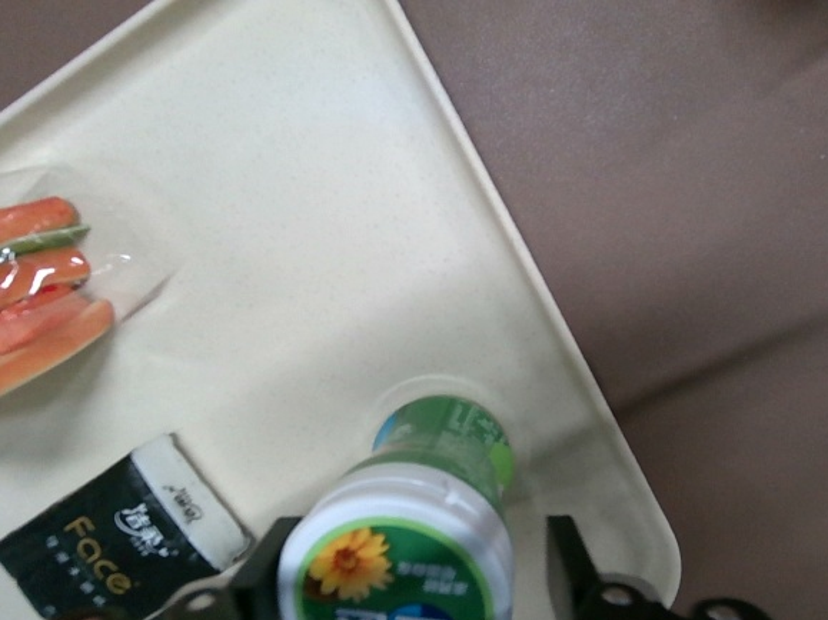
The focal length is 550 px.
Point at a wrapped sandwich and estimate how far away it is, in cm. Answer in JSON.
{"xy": [43, 293], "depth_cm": 18.6}
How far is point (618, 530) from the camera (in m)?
0.20
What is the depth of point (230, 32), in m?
0.18
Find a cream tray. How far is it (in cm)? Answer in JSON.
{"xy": [288, 215], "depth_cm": 19.2}
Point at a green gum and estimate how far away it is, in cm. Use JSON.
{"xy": [408, 549], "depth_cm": 12.0}
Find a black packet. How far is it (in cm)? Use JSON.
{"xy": [122, 536], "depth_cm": 19.2}
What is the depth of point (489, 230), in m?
0.19
